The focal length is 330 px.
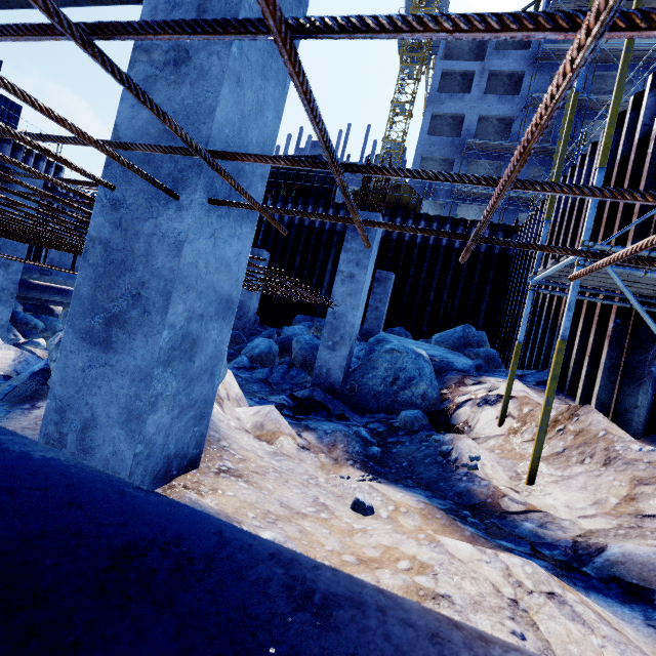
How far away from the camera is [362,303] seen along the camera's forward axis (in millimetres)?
6691

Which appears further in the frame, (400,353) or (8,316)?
(8,316)

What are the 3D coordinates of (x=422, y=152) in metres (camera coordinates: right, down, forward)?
(8.55, -15.84, 29.56)

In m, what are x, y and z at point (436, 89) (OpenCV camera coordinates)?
(9.78, -21.55, 29.66)

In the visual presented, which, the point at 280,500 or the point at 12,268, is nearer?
the point at 280,500

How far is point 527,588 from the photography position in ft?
5.57

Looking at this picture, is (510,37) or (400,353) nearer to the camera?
(510,37)

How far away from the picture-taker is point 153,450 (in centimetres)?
170

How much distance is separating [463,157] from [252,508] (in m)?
33.5

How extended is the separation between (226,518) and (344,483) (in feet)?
6.02

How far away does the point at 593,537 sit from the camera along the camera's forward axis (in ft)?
8.81

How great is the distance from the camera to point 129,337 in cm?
162

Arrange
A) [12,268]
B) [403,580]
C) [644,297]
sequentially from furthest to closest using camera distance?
1. [12,268]
2. [644,297]
3. [403,580]

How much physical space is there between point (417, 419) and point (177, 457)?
4.00 meters

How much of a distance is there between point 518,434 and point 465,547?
346 cm

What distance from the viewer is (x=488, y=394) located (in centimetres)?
568

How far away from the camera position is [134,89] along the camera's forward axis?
80cm

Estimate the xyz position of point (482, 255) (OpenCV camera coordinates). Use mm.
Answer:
(6066, -2842, 12898)

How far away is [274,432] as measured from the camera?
159 inches

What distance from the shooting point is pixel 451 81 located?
31312 millimetres

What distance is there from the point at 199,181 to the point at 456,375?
6.58 meters

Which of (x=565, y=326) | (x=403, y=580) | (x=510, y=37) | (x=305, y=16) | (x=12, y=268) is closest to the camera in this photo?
(x=510, y=37)

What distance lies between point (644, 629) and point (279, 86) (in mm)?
3680
